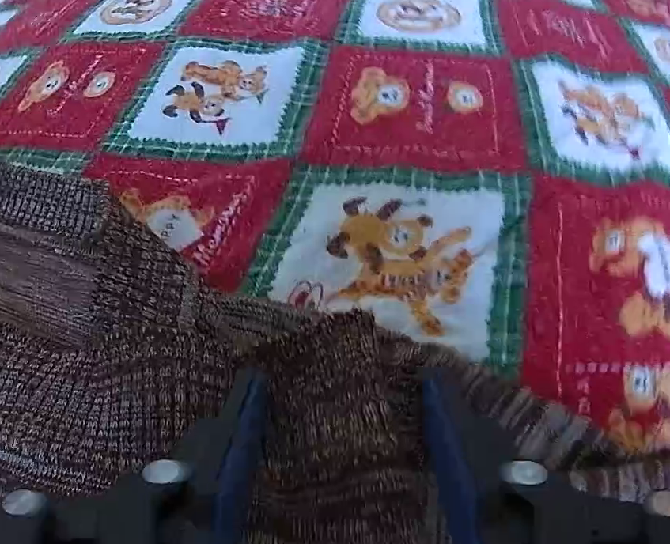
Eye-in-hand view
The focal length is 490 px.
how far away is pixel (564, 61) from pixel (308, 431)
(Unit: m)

approx. 0.238 m

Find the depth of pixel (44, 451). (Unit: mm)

approx. 116 mm

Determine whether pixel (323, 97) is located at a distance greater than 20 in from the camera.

no

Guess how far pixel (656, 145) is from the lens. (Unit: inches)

approx. 7.5 in

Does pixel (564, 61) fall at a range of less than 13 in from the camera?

yes

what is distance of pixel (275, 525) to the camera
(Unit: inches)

approx. 4.0 in

